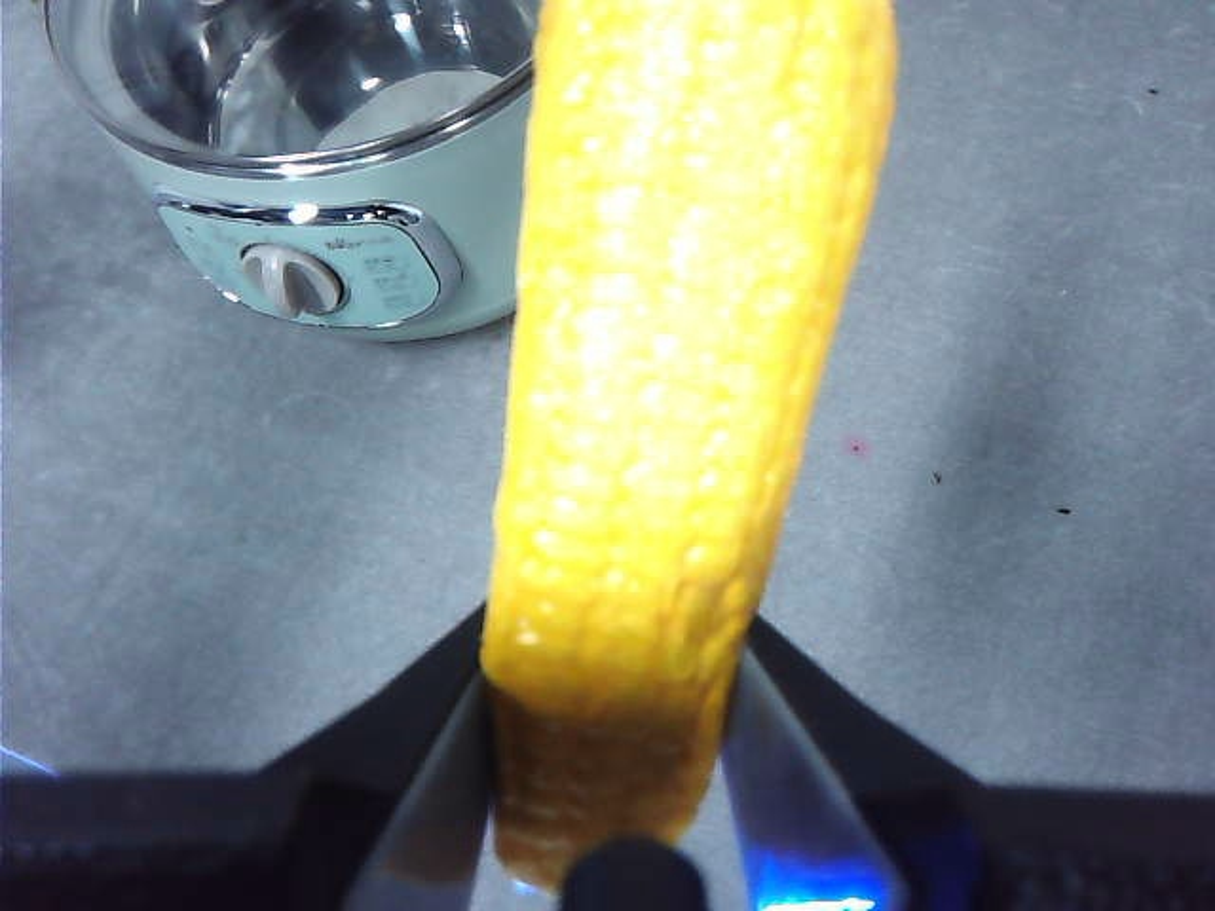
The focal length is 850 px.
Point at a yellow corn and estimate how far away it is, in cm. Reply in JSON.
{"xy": [684, 380], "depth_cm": 9.0}
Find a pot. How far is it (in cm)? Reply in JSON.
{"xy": [342, 266], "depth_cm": 34.4}
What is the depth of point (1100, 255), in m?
0.41
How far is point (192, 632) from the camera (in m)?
0.38
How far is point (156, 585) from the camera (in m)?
0.39
